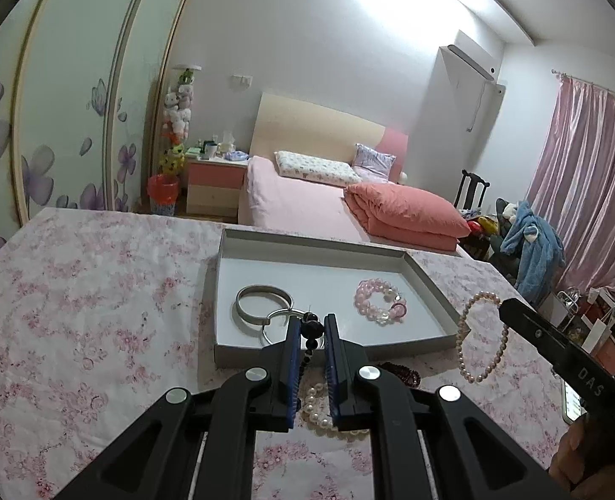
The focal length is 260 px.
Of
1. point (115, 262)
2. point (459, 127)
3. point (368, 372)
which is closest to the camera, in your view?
point (368, 372)

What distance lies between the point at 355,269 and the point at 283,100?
2.024 meters

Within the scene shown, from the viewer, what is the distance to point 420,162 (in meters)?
2.609

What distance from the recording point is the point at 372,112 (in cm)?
221.6

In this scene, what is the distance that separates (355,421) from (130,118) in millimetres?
1934

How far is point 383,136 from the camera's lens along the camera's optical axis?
2297 mm

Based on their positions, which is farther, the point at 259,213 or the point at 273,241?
the point at 259,213

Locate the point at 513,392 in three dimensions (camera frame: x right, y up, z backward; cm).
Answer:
(30.3, -20.7, -24.9)

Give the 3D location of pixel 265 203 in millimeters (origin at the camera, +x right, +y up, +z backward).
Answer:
(-227, 254, -1387)

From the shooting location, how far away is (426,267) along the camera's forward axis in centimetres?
51.8

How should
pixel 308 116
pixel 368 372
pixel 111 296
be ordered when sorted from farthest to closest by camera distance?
1. pixel 308 116
2. pixel 111 296
3. pixel 368 372

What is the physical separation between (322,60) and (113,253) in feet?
7.624

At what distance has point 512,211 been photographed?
1.705 metres

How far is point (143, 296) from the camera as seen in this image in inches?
10.19

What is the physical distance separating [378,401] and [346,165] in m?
2.345

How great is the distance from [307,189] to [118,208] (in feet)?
4.360

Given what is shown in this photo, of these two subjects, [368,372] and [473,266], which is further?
[473,266]

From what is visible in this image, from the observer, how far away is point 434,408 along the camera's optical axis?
59mm

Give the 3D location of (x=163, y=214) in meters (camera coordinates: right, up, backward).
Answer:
(-1.117, 0.279, -1.797)

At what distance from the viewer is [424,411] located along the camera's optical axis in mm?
59

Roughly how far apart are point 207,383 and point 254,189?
58.85 inches

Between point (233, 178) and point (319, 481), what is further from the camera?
point (233, 178)

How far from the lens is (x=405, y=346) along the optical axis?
0.875 ft
